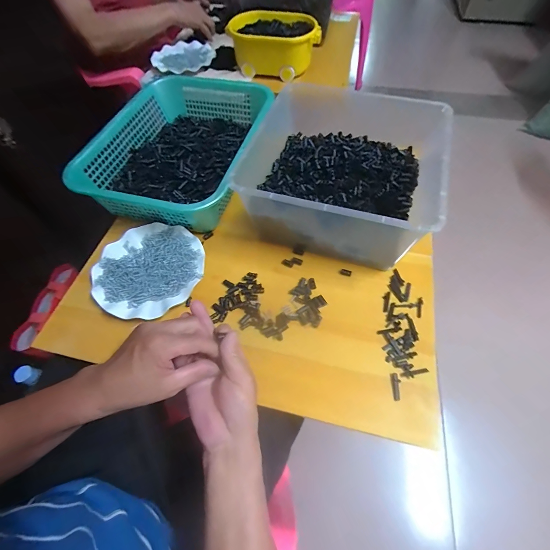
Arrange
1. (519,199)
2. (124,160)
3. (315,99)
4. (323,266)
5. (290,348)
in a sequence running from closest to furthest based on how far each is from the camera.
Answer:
(290,348), (323,266), (124,160), (315,99), (519,199)

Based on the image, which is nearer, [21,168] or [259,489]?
[259,489]

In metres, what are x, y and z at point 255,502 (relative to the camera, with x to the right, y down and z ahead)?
(-0.019, 0.225, 0.293)

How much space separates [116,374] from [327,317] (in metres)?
0.293

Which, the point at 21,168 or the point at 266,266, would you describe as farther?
the point at 21,168

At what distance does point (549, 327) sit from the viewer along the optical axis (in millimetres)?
1184

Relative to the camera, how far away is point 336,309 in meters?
0.467

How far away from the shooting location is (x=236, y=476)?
11.82 inches

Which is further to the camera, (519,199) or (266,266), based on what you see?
(519,199)

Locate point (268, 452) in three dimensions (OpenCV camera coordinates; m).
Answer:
(-0.010, 0.278, 0.466)

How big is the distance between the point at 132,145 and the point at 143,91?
12.9 centimetres

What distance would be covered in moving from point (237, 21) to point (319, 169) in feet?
1.852

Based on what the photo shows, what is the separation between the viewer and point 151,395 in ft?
1.001

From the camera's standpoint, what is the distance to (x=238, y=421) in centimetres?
31.3

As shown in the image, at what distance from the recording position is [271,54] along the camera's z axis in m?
0.795

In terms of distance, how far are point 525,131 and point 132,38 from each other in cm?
174.0

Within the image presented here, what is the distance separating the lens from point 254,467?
0.995 ft

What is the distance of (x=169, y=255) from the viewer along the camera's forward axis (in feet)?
1.662

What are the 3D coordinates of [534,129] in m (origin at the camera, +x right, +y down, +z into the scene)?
(1.251, -0.699, 1.429)

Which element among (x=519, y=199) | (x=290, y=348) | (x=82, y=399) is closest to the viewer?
(x=82, y=399)

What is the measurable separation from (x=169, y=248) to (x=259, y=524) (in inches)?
15.87

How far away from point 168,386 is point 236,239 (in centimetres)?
30.4

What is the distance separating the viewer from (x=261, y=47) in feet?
2.528
